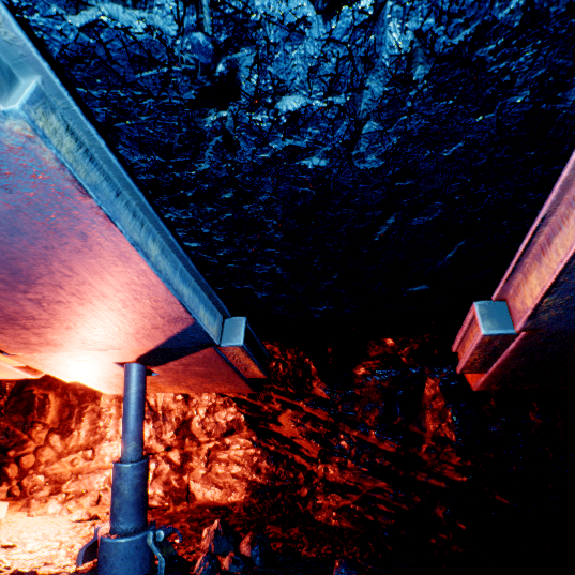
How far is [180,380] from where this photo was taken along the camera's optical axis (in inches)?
112

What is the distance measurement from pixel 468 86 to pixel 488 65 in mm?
69

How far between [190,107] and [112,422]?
494cm

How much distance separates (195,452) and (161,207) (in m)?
4.14

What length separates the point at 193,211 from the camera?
164 centimetres

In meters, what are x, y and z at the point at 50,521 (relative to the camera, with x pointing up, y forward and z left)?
(-2.48, 3.39, 2.50)

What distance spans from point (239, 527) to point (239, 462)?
112 centimetres

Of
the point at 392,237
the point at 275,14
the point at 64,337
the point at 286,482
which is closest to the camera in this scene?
the point at 275,14

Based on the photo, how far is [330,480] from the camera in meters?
4.01

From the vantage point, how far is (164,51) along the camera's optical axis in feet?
3.69

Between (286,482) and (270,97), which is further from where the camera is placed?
(286,482)

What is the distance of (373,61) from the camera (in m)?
1.16

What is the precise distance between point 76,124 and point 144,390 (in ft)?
6.48

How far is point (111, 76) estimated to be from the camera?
3.82 feet

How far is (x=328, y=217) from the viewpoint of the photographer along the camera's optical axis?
5.45 ft

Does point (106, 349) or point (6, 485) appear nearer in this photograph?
point (106, 349)

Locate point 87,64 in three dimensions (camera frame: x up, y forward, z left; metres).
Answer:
(0.72, 1.13, 0.66)

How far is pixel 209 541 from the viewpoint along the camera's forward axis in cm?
266

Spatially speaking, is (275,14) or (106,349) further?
(106,349)

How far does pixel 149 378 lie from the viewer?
9.29ft

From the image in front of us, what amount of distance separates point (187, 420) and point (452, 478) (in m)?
3.38

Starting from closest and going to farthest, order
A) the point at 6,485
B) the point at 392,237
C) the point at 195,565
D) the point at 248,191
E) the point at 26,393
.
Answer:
the point at 248,191 → the point at 392,237 → the point at 195,565 → the point at 6,485 → the point at 26,393

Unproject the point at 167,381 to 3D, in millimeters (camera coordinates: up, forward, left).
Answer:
(-823, 2887, 1042)
